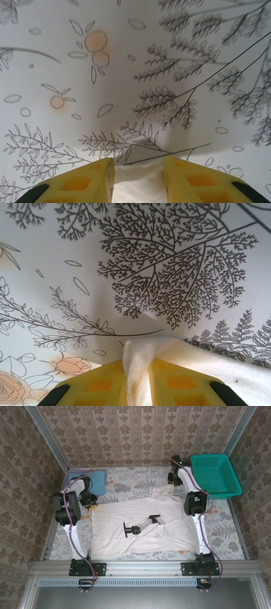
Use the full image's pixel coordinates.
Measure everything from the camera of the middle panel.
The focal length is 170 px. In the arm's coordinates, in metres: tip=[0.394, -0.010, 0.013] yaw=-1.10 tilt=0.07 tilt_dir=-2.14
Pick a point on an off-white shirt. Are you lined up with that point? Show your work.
Off-white shirt: pixel (203, 357)
Where the gripper would land: (140, 364)
Offset right in the image ≈ 0.034 m
Offset up in the image ≈ 0.006 m
Image right, in the arm's axes = (cos(yaw), sin(yaw)) = (cos(-1.10), sin(-1.10)) = (0.454, -0.891)
Image up, in the arm's axes = (-sin(yaw), cos(yaw)) = (0.891, 0.454)
Move = offset right · image right + offset up · image up = 0.034 · (0.454, -0.891) + 0.006 · (0.891, 0.454) = (0.021, -0.028) m
Target = tip + move = (0.394, -0.010) + (0.021, -0.028) = (0.415, -0.038) m
Distance to move = √(0.021² + (-0.028)²) = 0.035 m
Lined up (within 0.02 m)? 0.035 ≥ 0.02, so no
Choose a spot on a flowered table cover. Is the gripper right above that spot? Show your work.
Flowered table cover: pixel (169, 266)
Where the gripper would land: (140, 364)
Offset right in the image ≈ 0.012 m
Offset up in the image ≈ 0.058 m
Image right, in the arm's axes = (cos(yaw), sin(yaw)) = (cos(-1.10), sin(-1.10)) = (0.454, -0.891)
Image up, in the arm's axes = (-sin(yaw), cos(yaw)) = (0.891, 0.454)
Move = offset right · image right + offset up · image up = 0.012 · (0.454, -0.891) + 0.058 · (0.891, 0.454) = (0.057, 0.016) m
Target = tip + move = (0.394, -0.010) + (0.057, 0.016) = (0.451, 0.006) m
Distance to move = √(0.057² + 0.016²) = 0.059 m
Lined up (within 0.02 m)? 0.059 ≥ 0.02, so no
